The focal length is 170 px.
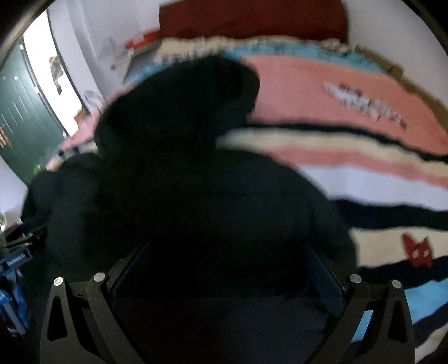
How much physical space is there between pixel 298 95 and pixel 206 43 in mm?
1011

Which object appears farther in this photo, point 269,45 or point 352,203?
point 269,45

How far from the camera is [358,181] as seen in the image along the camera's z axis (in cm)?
19.3

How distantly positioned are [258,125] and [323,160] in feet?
0.44

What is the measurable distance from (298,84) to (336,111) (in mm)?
154

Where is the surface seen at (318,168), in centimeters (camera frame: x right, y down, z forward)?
(12.8, -3.1, 22.0)

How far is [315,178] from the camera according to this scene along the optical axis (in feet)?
0.69

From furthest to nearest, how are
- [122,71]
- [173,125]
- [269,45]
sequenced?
[122,71], [269,45], [173,125]

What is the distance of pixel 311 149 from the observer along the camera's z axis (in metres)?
0.24

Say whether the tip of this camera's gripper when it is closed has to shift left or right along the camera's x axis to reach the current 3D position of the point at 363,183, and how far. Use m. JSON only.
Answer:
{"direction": "right", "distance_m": 0.188}

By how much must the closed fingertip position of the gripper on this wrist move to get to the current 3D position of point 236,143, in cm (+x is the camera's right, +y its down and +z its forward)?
(1.2, -11.1, 13.9)

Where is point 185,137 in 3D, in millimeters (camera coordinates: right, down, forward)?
(-57, -72, 220)

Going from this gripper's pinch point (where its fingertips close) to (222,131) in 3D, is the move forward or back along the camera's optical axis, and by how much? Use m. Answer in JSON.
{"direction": "forward", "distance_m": 0.105}

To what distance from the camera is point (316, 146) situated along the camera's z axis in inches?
9.63

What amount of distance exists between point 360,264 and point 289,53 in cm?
91.4

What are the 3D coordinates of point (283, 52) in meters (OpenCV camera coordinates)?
(0.284, -0.699, 0.630)

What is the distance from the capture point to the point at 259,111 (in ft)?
1.06

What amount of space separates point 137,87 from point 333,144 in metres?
0.39

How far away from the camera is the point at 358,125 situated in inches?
10.48

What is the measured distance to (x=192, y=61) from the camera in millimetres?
271

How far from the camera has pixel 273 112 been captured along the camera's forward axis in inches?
12.43

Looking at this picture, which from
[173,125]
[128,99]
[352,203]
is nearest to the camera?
[352,203]

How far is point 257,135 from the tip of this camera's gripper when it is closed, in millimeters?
204

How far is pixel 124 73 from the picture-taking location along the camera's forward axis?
0.92m

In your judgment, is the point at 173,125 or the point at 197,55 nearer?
the point at 173,125

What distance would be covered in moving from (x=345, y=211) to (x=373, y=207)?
0.05m

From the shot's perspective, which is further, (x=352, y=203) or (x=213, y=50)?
(x=213, y=50)
